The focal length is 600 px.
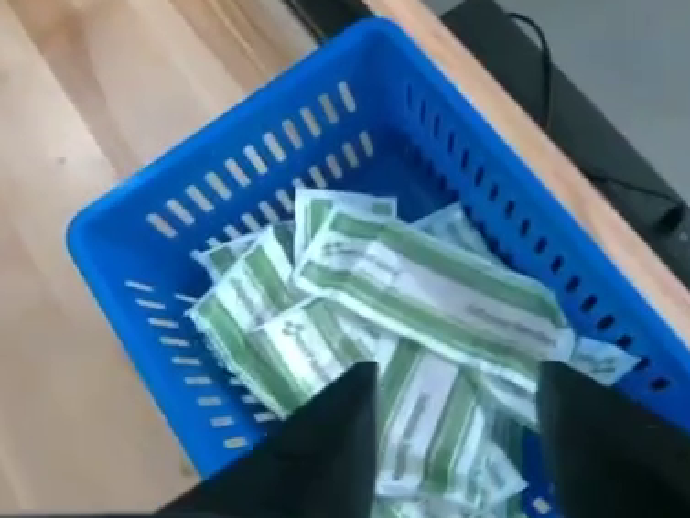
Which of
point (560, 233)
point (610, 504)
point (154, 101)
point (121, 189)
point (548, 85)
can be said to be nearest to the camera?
point (610, 504)

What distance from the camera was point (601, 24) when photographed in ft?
3.866

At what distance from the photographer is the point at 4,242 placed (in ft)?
0.803

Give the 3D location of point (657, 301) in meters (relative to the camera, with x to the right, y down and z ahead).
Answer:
(0.106, 0.014, 0.190)

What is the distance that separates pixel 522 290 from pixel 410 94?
68 millimetres

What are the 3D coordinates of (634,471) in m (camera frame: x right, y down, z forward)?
(0.034, 0.025, 0.065)

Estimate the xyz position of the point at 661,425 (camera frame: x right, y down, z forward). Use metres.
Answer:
(0.041, 0.022, 0.072)

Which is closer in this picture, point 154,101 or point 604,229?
point 604,229

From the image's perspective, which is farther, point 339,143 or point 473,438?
point 339,143

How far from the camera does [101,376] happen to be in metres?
0.221

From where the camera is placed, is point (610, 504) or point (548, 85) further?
point (548, 85)

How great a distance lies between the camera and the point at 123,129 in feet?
0.822

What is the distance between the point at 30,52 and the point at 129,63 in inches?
1.82

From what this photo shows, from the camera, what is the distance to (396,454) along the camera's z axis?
0.154 metres

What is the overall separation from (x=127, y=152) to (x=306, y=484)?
0.212 meters

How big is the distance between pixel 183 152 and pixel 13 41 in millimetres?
152

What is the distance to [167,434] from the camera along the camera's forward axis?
8.27 inches

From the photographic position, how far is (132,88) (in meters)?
0.256

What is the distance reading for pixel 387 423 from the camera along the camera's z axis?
0.520 feet

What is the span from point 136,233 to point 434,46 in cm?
13.0

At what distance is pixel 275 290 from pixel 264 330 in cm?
1.3

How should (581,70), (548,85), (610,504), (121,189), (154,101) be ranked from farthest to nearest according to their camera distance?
(581,70)
(548,85)
(154,101)
(121,189)
(610,504)

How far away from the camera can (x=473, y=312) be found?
17.0cm
